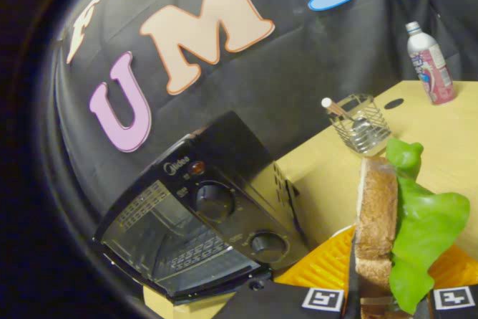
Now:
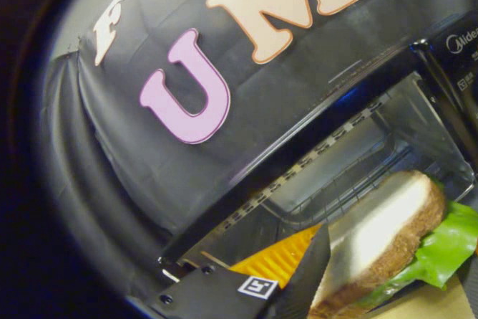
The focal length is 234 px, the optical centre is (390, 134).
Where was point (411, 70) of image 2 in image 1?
[157, 178]
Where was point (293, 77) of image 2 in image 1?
[199, 108]
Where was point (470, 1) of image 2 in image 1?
[386, 40]
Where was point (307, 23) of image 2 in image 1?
[214, 59]
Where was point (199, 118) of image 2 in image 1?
[128, 131]
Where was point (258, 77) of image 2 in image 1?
[173, 103]
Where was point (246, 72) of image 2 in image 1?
[164, 97]
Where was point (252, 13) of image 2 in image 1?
[171, 45]
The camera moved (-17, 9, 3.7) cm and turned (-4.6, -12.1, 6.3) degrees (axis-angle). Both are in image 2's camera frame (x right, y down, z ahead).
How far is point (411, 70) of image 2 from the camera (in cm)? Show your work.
Same point in image 1: (157, 178)
Lens distortion: too large to triangulate
Depth: about 11.8 cm
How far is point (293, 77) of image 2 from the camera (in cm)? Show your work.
Same point in image 1: (199, 108)
Lens distortion: too large to triangulate
Depth: about 51.7 cm
